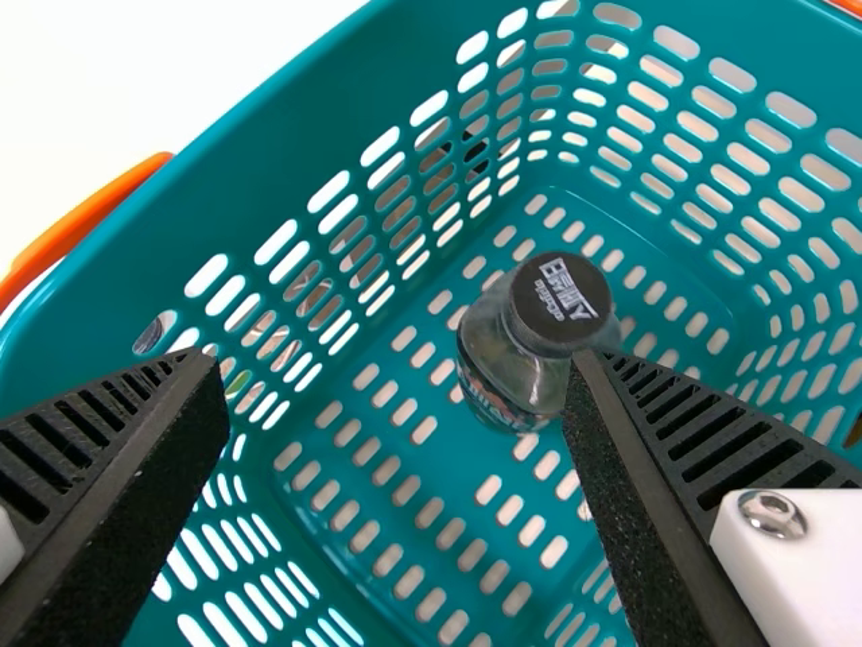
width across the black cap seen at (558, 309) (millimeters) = 38
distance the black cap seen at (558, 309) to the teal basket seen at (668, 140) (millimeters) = 194
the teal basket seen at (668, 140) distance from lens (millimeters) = 323
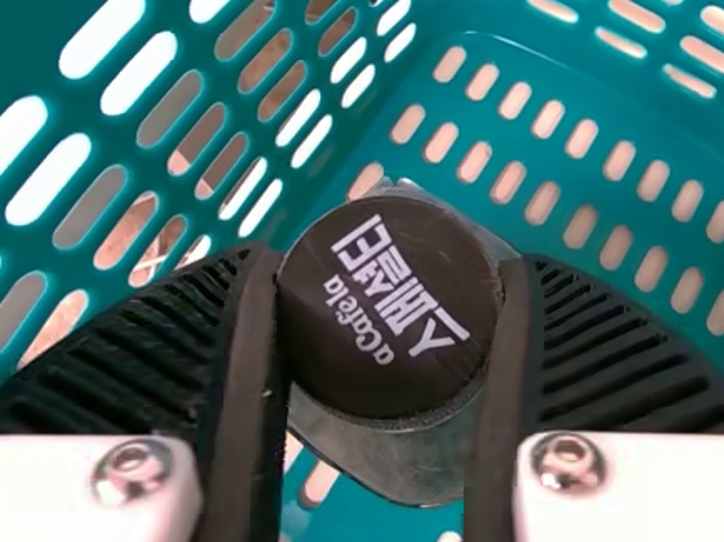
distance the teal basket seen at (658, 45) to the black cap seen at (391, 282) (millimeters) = 208
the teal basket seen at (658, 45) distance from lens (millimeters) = 274
